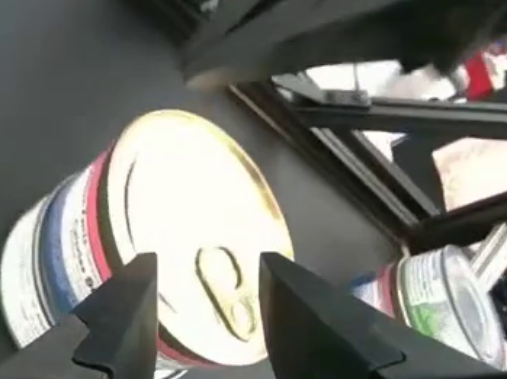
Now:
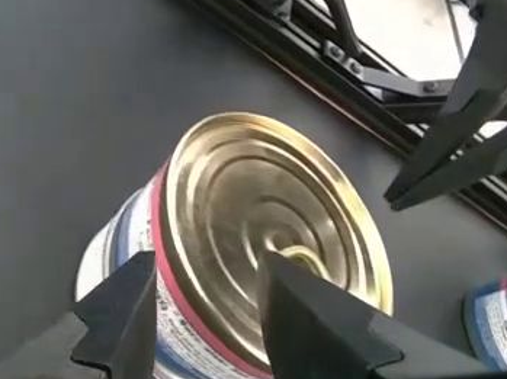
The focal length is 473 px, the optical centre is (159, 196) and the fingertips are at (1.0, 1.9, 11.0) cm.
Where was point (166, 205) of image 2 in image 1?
[106, 197]
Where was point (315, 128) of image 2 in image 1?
[234, 125]
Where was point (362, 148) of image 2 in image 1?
[273, 147]
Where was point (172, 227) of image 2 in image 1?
[112, 218]
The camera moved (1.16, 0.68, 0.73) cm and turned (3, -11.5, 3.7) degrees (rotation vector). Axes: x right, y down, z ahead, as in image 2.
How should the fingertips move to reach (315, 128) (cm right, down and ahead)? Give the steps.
Match in image 1: (234, 125)
Lens distortion: small, but the parallax is too slight for a reliable depth
Estimated depth ≈ 31.2 cm
Right of the camera = (x - centre x) × depth / focal length = (315 - 159) × 31.2 / 473 = 10.3 cm
Down from the camera = (y - centre y) × depth / focal length = (128 - 196) × 31.2 / 473 = -4.5 cm
Offset = (right, down, depth) - fingertips = (10.3, -4.5, 31.2) - (1.0, 1.9, 11.0) = (9.3, -6.4, 20.2) cm
Between the fingers? no
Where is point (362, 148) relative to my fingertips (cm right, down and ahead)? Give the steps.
Match in image 1: (273, 147)
Lens distortion: small, but the parallax is too slight for a reliable depth
Estimated depth ≈ 33.0 cm
Right of the camera = (x - centre x) × depth / focal length = (362 - 159) × 33.0 / 473 = 14.2 cm
Down from the camera = (y - centre y) × depth / focal length = (148 - 196) × 33.0 / 473 = -3.3 cm
Offset = (right, down, depth) - fingertips = (14.2, -3.3, 33.0) - (1.0, 1.9, 11.0) = (13.2, -5.2, 22.0) cm
Between the fingers? no
